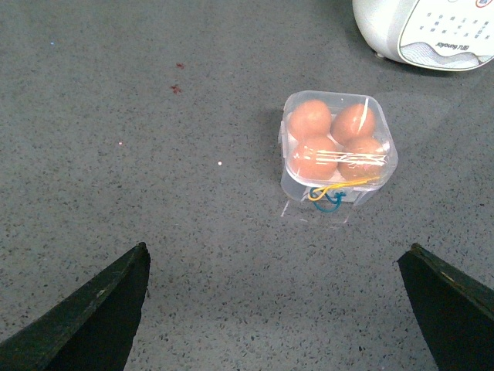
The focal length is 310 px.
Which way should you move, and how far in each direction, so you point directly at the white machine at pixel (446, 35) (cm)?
24.5 cm right, 4.6 cm up

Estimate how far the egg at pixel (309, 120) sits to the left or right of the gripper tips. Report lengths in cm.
5.0 cm right

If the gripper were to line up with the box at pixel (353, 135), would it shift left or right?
Right

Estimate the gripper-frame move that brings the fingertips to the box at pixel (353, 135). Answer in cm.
9.4 cm right, 3.2 cm down, 20.1 cm forward

